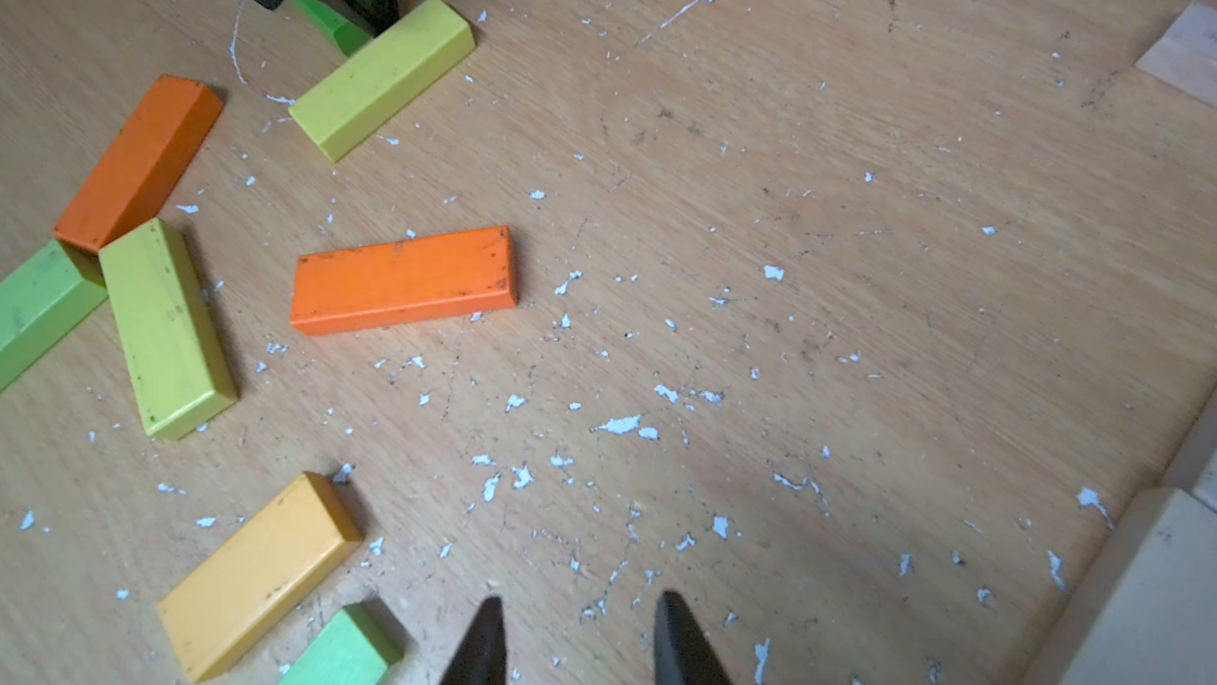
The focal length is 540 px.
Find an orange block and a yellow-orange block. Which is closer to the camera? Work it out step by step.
Orange block: pixel (122, 195), depth ≈ 24.2 cm
Yellow-orange block: pixel (294, 542), depth ≈ 18.0 cm
Compare the depths: 18.0 < 24.2
Closer to the camera: yellow-orange block
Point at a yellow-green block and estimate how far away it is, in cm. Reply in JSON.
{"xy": [181, 378], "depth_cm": 20.7}
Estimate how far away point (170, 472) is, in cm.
21.0
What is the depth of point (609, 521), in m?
0.185
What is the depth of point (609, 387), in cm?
20.2
